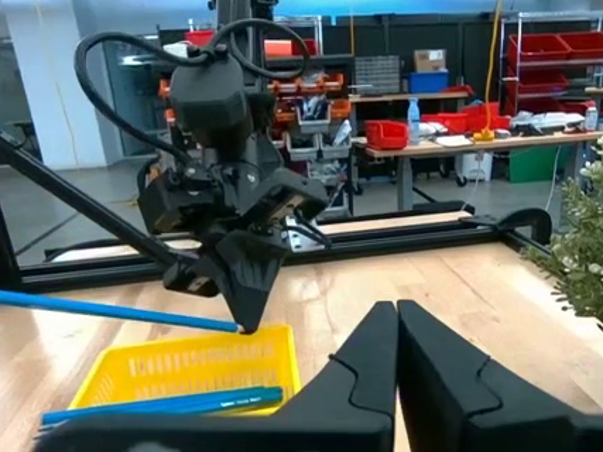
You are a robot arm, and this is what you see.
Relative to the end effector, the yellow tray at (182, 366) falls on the left.
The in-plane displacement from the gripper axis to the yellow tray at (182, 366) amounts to 5.9 inches to the left and 6.8 inches down.
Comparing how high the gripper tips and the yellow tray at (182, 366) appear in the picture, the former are higher.
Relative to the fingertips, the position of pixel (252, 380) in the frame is lower.
